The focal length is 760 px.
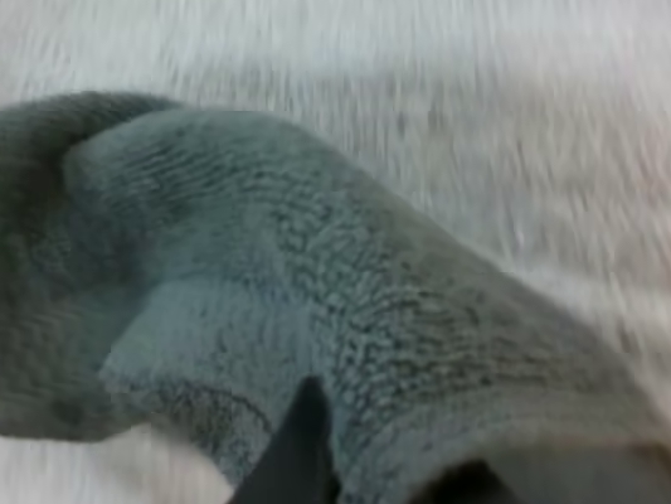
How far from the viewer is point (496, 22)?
24.8 cm

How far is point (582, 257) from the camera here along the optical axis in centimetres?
23.7

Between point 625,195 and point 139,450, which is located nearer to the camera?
point 625,195

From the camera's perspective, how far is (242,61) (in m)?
0.289

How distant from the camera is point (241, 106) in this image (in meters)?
0.290

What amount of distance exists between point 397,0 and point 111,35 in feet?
0.410

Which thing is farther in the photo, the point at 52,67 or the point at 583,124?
the point at 52,67

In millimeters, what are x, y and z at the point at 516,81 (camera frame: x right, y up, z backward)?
(57, 54, -245)

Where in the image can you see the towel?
(287,279)

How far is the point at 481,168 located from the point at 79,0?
188 millimetres

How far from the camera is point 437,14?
0.256m

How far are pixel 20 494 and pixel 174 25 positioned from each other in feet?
0.717

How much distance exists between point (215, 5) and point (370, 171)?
91 millimetres

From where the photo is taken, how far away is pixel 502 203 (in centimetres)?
24.7

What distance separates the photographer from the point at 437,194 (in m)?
0.257

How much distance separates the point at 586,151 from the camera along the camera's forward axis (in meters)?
0.236

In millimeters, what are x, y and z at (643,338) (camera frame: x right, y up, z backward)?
(91, -26, -229)
